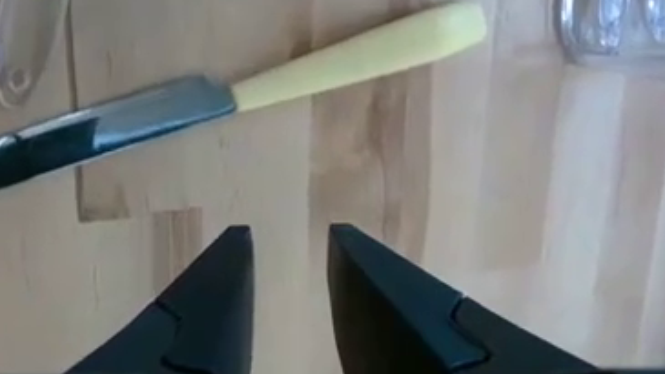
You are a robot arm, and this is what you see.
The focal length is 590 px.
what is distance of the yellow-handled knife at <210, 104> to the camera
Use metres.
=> Roughly 0.20m from the viewpoint.
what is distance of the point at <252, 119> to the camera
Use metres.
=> Roughly 0.21m from the viewpoint.
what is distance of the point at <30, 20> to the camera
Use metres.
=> Roughly 0.17m from the viewpoint.
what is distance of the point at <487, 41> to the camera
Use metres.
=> Roughly 0.26m from the viewpoint.
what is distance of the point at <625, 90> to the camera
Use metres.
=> Roughly 0.31m from the viewpoint.
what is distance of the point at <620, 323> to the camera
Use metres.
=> Roughly 0.36m from the viewpoint.
